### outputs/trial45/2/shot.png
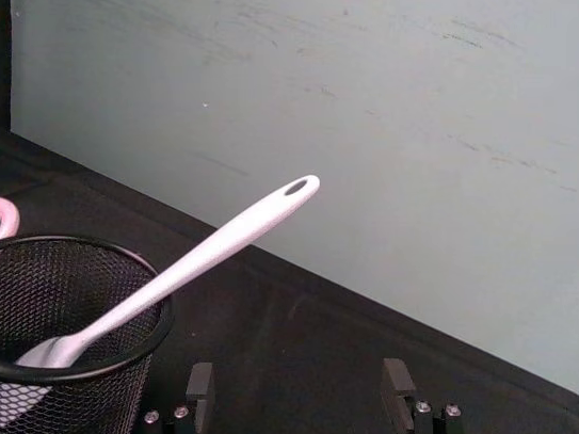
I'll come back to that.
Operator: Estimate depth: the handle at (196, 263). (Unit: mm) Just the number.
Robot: 182
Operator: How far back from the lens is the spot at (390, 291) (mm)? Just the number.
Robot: 775
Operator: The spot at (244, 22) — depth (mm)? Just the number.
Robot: 671
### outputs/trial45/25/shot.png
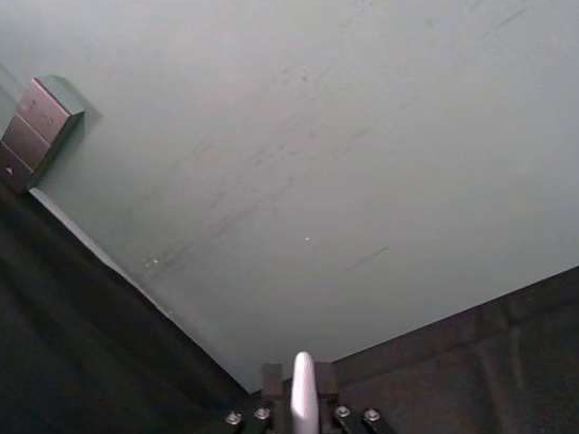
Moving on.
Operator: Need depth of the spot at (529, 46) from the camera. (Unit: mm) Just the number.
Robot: 538
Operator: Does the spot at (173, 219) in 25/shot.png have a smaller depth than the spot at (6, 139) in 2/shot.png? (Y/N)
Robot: N.
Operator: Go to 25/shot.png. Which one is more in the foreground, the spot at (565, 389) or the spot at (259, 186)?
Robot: spot at (565, 389)
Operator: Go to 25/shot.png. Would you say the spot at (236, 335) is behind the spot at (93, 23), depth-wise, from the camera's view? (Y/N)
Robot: Y.
